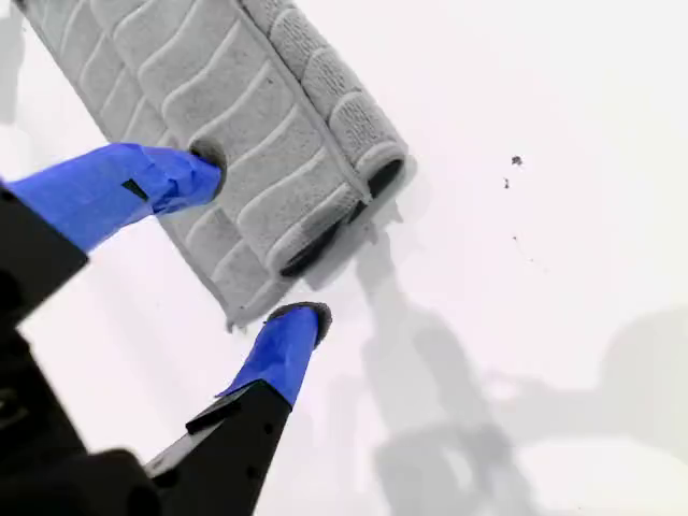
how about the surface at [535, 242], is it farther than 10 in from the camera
Nope
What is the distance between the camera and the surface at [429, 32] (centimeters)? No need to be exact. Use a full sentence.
The surface at [429, 32] has a depth from the camera of 17 cm.
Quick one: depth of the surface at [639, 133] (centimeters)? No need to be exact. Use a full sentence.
The surface at [639, 133] appears at a camera distance of 15 cm.
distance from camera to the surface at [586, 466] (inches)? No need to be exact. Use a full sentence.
Relative to the camera, the surface at [586, 466] sits at a depth of 7 in.
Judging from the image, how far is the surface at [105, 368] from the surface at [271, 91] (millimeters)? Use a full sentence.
Measured in 3D, the distance from the surface at [105, 368] to the surface at [271, 91] is 227 mm.
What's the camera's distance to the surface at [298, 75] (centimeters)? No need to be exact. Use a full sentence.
The estimated depth of the surface at [298, 75] from the camera is 18 cm.
